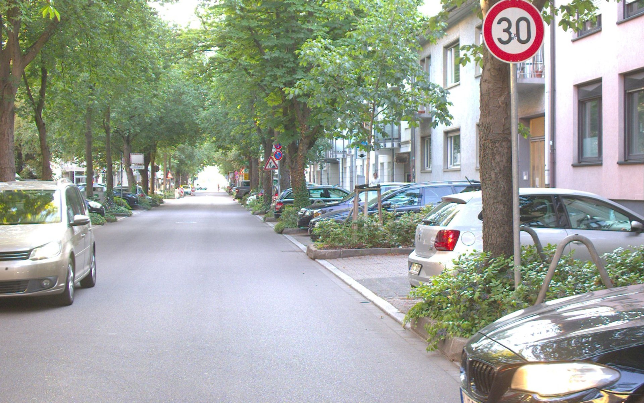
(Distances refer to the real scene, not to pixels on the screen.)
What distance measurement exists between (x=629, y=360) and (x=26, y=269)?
1031cm

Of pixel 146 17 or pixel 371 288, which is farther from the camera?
pixel 146 17

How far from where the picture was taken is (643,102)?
80.8 feet

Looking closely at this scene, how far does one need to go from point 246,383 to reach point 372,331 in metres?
3.56

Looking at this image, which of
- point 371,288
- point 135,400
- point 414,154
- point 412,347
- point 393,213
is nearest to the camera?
point 135,400

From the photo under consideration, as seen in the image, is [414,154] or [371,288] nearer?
[371,288]

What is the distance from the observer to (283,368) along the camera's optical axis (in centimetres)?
971

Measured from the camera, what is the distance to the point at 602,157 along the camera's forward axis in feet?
89.0

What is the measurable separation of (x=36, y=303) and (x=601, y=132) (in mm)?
18164

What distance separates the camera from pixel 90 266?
1564 centimetres

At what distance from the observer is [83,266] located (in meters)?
15.0

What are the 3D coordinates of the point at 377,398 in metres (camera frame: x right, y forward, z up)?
(0.42, 8.39, -1.45)

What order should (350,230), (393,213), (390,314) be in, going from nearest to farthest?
(390,314), (350,230), (393,213)

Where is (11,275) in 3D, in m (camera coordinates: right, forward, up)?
(-3.82, 14.25, -0.97)

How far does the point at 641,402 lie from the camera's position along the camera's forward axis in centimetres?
503

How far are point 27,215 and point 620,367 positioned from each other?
13.3 m

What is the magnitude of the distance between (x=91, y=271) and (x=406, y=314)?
15.0 feet

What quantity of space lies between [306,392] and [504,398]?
3.33 meters

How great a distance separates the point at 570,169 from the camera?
29.0 m

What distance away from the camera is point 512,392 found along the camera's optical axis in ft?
18.2

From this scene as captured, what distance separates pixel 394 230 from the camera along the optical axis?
24159mm

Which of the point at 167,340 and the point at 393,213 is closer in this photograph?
the point at 167,340

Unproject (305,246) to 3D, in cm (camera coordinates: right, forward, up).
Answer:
(-37, 2876, -122)
